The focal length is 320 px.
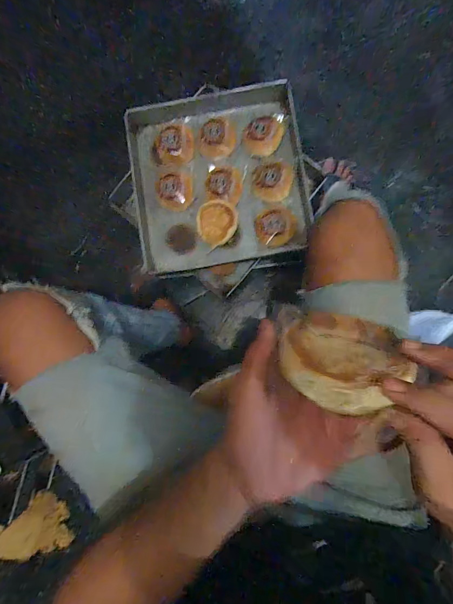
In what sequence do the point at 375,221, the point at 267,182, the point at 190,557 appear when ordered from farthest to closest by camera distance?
the point at 267,182
the point at 375,221
the point at 190,557

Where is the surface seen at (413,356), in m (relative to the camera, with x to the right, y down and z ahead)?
(0.119, 0.035, 0.201)

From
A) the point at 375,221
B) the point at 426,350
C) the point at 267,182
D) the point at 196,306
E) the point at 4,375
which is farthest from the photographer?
the point at 196,306

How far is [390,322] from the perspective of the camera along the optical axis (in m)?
0.420

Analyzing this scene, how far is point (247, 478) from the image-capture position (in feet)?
0.823

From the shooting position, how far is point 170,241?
792 millimetres

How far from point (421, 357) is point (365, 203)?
0.956 feet

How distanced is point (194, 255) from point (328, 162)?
466 millimetres

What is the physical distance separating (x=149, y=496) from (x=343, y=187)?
0.473 m

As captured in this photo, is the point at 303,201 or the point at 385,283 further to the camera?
the point at 303,201

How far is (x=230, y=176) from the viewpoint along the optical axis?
77.1cm

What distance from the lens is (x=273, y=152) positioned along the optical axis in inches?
30.92

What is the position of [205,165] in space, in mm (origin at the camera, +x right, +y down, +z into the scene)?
(-53, -341, 789)

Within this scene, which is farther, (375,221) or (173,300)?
(173,300)

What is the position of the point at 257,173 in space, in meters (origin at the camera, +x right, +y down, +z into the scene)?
(0.074, -0.310, 0.760)

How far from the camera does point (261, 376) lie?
0.808 feet

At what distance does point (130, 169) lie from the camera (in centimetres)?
76.1

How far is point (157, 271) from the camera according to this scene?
2.572 ft

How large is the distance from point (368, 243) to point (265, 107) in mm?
623

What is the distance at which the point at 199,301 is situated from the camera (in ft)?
2.777

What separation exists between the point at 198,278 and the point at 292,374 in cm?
62.3

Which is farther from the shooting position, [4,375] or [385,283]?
[4,375]

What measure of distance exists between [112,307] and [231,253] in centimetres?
34.9
